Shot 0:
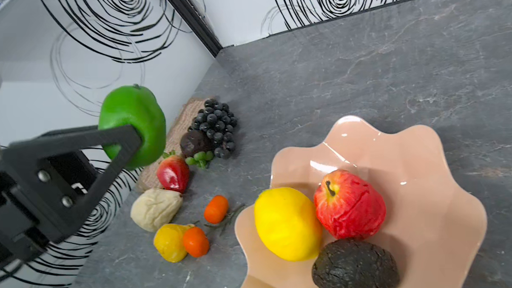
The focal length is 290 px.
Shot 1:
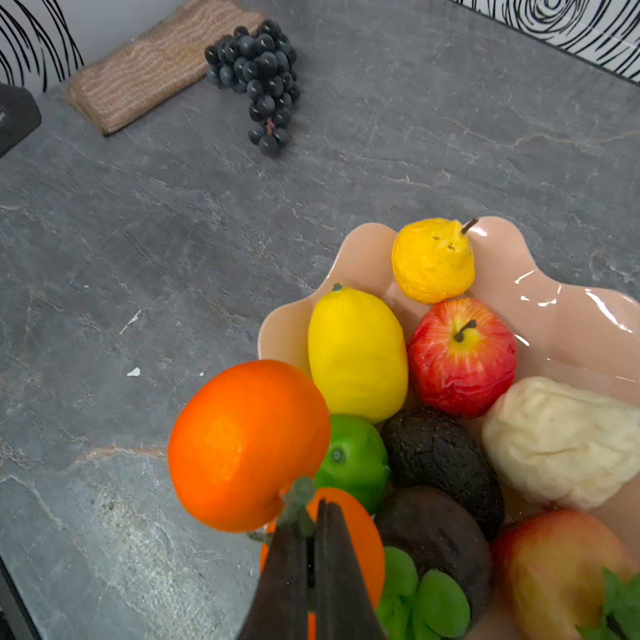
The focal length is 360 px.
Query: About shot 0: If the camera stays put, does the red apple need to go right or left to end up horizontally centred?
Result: Left.
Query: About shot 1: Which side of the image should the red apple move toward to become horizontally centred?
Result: Left.
